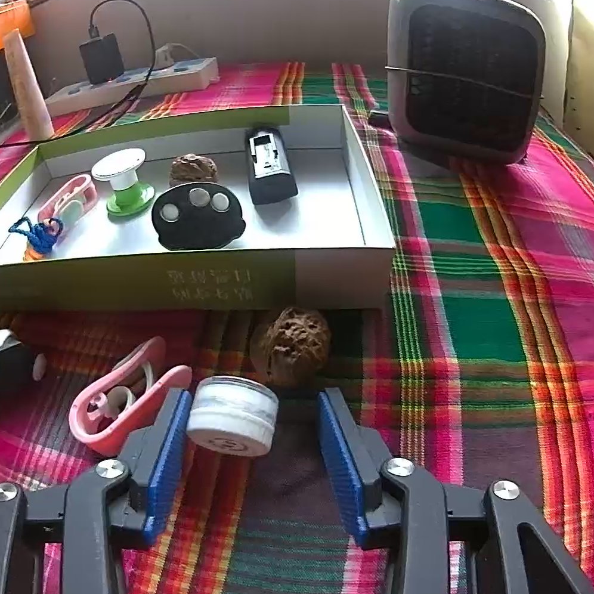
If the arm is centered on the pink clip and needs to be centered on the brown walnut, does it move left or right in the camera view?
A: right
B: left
A
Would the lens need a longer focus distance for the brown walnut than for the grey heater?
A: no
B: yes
A
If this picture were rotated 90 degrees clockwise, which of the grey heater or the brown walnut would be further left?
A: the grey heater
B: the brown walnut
B
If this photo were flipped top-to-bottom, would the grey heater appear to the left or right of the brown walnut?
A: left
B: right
B
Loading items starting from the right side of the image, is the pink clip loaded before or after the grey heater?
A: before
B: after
B
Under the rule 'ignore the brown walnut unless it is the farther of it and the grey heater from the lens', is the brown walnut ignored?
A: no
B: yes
B
